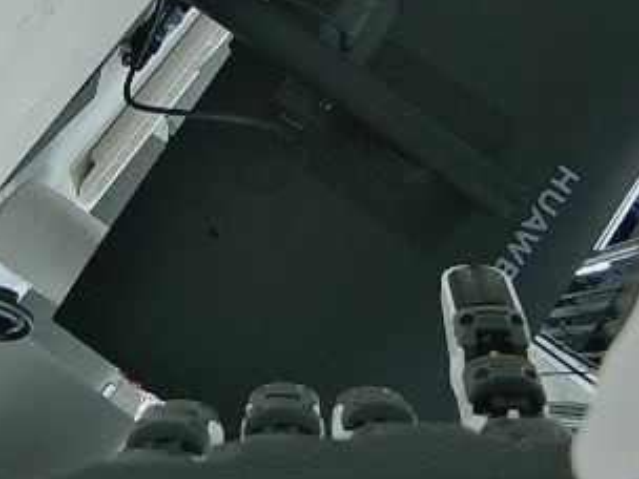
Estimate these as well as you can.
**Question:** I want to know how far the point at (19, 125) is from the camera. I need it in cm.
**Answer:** 48.0 cm.

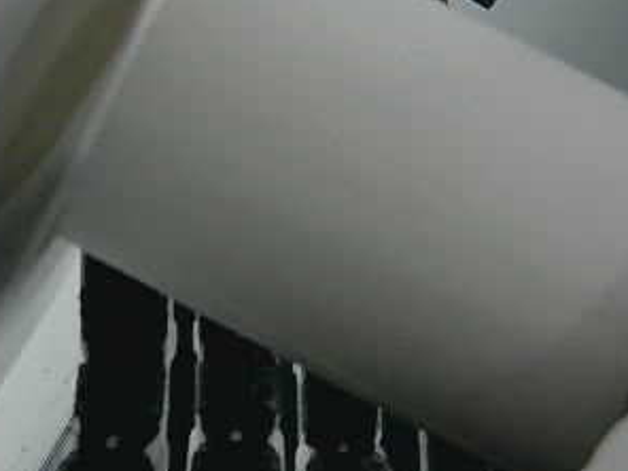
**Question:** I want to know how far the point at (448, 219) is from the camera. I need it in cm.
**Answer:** 12.1 cm.

